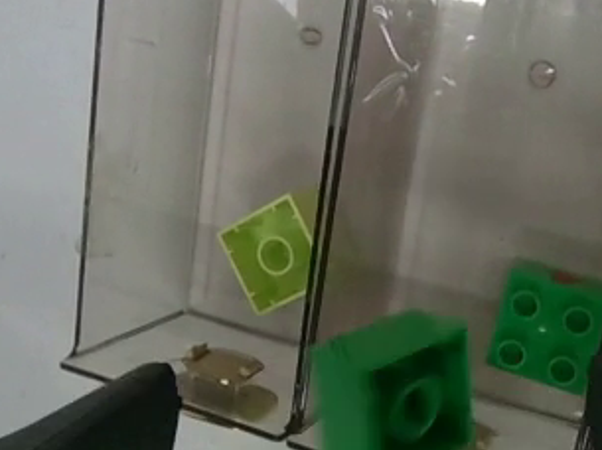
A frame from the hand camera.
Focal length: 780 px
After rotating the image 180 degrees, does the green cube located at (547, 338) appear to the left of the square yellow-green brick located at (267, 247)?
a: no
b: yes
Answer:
b: yes
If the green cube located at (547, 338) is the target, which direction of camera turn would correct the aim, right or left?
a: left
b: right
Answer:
b: right
